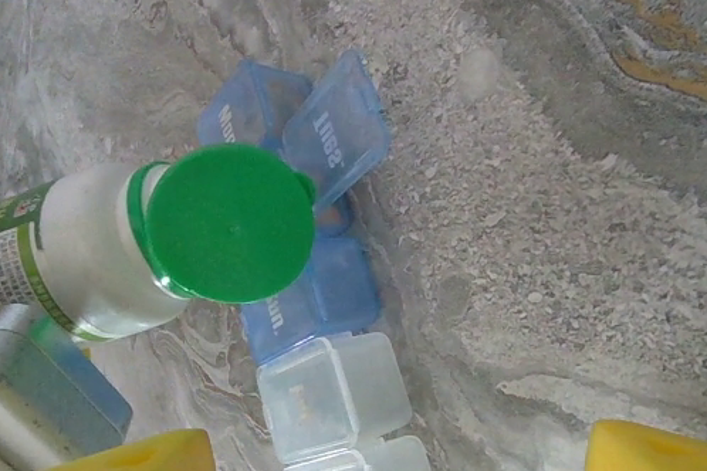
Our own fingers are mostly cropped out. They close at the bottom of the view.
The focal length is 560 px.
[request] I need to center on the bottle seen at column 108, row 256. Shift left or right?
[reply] Left.
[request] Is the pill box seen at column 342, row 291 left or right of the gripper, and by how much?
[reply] Left: 0.015 m.
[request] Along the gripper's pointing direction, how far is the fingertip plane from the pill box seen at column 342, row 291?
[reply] 0.062 m.
